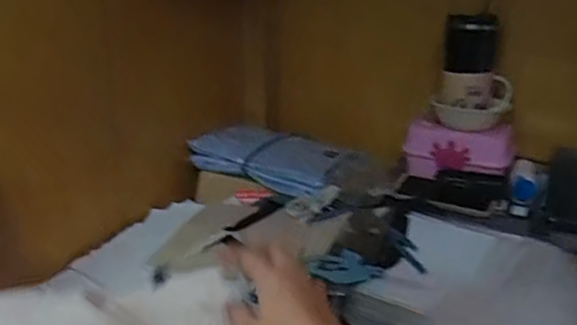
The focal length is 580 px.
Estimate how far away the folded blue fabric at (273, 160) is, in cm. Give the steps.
Edges: (191, 139), (371, 188)
Actual size ≈ 33.5 cm
Size in pixels = sqrt((371 - 191)^2 + (188 - 139)^2) = 187 px
Depth = focal length * actual size / size in pixels = 580 * 33.5 / 187 = 103.9 cm
